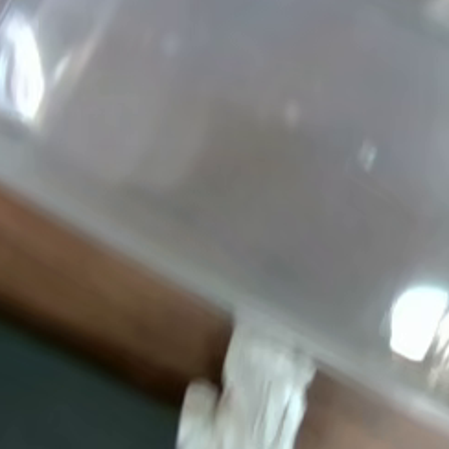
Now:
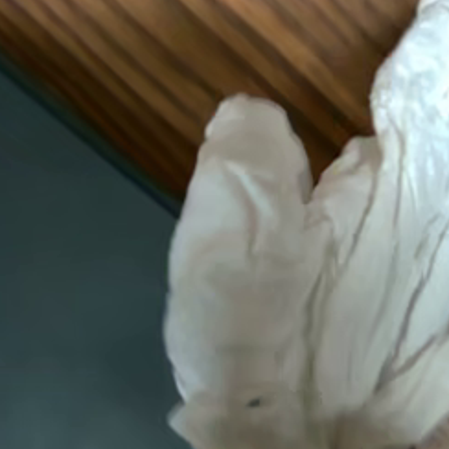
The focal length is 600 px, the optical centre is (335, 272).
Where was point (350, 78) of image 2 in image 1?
[220, 342]
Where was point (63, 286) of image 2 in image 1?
out of view
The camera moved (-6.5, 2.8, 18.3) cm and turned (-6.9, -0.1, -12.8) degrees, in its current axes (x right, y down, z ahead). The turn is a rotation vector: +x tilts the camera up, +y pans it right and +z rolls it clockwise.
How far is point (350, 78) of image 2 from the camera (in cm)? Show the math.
In image 1: (220, 342)
Lens distortion: small
Corrected for the turn = (220, 342) rotated by (6.9, 0.1, 12.8) degrees = (217, 243)
Parallax in y = 243 - 78 = 165 px
Pixels from centre = 243 - 272 = -29 px
Depth = (focal length · move down - pixels from centre · move ahead) / parallax = (600 · 2.8 - (-29) · 18.3) / 165 = (1680 - (-530.7)) / 165 = 2210.7 / 165 = 13.4 cm
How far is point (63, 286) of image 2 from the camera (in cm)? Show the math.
In image 1: out of view, so can't triangulate
Depth by eye ≈ 13.5 cm
